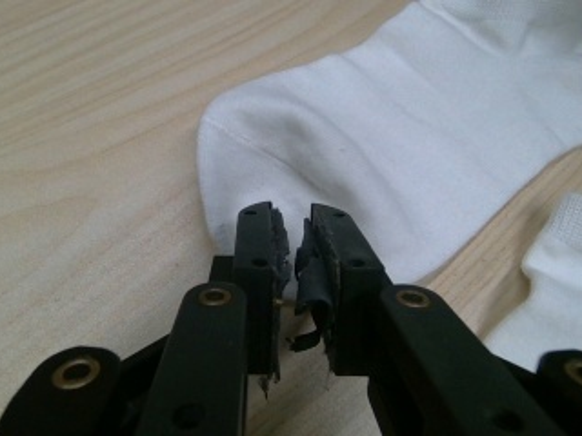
[request] If I'm looking through this camera, how far away is the flat white cotton sock seen at <419, 137>?
[reply] 133 millimetres
[request] What's the distance from my viewpoint to the pale wood-grain counter seen at <26, 137>?
[reply] 118 millimetres
[request] Compute the norm of the vector from the flat white cotton sock seen at <419, 137> to the pale wood-grain counter seen at <26, 137>.
[reply] 127 millimetres
[request] From the camera's point of view, which is nearer: the spot at pixel <240, 66> or the spot at pixel <135, 295>?
[reply] the spot at pixel <135, 295>
[request] Tell me the distance between the spot at pixel <44, 144> and the spot at pixel <93, 24>.
[reply] 58 millimetres
[request] Straight-line distance, the spot at pixel <104, 115> to the spot at pixel <571, 278>?
[reply] 154 millimetres
